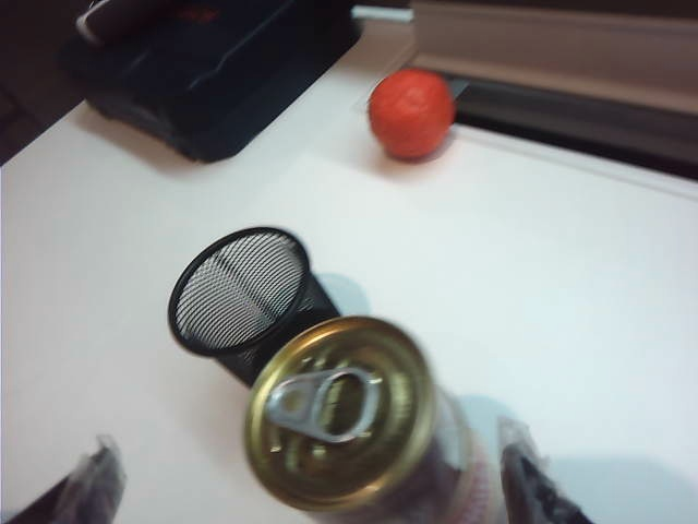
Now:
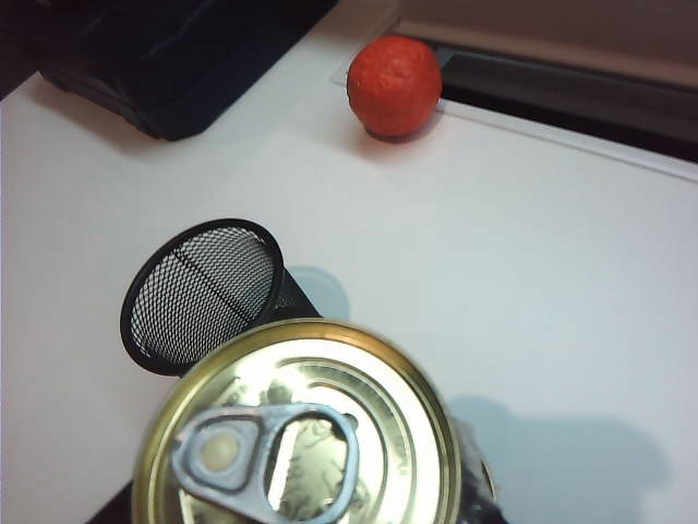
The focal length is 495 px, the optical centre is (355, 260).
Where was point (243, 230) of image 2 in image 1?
[277, 237]
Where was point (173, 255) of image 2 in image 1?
[214, 258]
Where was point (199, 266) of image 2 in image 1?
[235, 269]
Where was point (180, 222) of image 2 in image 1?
[214, 235]
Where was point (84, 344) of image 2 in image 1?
[126, 343]
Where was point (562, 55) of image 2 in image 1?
[566, 84]
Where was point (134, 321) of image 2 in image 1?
[180, 313]
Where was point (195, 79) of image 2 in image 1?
[231, 107]
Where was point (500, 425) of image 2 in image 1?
[504, 413]
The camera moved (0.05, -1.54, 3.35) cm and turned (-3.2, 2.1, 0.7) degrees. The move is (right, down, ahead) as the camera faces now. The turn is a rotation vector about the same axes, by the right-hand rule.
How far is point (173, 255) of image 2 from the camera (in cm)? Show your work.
Same point in image 1: (214, 258)
Lens distortion: small
With the camera's turn undone = (214, 258) rotated by (3.2, -2.1, -0.7) degrees = (194, 232)
Shift in y = 232 - 255 = -23 px
Pixels from centre = 232 - 260 = -28 px
Depth = (focal length · move down - pixels from centre · move ahead) / shift = (495 · (-1.54) - (-28) · 3.35) / (-23) = (-762.3 - (-93.8)) / (-23) = -668.5 / (-23) = 29.1 cm
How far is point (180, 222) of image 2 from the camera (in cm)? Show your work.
Same point in image 1: (214, 235)
Lens distortion: small
With the camera's turn undone = (214, 235) rotated by (3.2, -2.1, -0.7) degrees = (193, 209)
Shift in x = 193 - 180 = 13 px
Pixels from centre = 193 - 355 = -162 px
Depth = (focal length · move right - pixels from centre · move ahead) / shift = (495 · 0.05 - (-162) · 3.35) / 13 = (24.75 - (-542.7)) / 13 = 567.45 / 13 = 43.7 cm
